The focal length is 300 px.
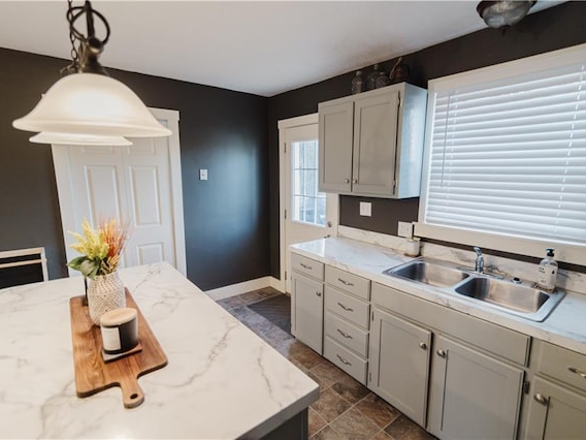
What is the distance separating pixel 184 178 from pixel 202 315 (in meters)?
2.17

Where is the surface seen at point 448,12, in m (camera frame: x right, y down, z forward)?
(0.91, -1.21, 1.72)

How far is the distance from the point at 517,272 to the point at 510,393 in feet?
2.46

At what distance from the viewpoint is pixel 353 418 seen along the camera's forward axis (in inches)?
74.5

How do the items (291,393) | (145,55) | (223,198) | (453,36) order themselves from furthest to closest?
(223,198) > (145,55) > (453,36) > (291,393)

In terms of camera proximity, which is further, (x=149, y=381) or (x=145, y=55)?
(x=145, y=55)

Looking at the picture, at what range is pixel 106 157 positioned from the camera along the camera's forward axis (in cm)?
278

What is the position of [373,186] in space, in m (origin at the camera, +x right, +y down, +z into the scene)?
(0.62, -0.26, 2.26)

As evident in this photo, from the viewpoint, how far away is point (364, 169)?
2.31 meters

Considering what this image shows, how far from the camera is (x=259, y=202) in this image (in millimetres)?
3854

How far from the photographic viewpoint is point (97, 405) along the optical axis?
2.87 feet

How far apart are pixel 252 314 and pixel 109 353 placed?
2291 millimetres

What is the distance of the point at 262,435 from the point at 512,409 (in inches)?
49.9

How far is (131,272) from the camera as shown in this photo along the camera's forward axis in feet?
6.45

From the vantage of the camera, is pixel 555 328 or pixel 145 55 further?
pixel 145 55

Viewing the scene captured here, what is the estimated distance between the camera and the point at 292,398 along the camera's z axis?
0.89 metres

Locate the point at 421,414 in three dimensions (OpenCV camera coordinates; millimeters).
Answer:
(764, 1155, 1748)

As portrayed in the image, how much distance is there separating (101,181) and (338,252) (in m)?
2.25

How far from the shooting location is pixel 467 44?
1.95 m

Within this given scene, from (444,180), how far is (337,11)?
1333 millimetres

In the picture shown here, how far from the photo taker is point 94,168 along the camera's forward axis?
2.74 m

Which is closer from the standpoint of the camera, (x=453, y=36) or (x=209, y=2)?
(x=209, y=2)

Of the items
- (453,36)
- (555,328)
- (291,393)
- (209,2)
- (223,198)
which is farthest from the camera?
(223,198)
